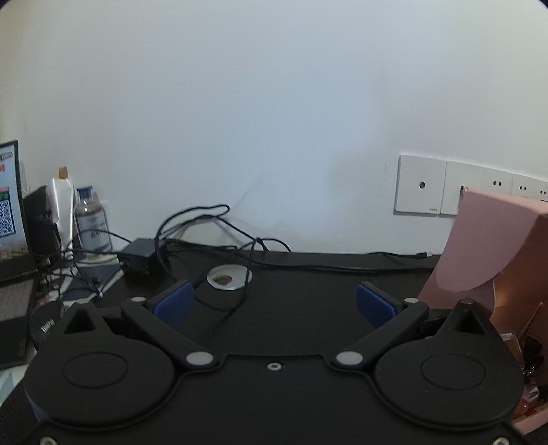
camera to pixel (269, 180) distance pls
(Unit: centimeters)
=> ~39.1 centimeters.
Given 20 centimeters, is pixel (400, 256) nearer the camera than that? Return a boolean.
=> False
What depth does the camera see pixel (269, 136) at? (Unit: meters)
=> ~0.369 meters.
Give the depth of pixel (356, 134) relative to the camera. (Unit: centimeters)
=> ~35.2 centimeters.
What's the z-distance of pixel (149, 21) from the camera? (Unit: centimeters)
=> ~31.9 centimeters.
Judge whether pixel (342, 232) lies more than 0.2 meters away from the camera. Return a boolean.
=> True
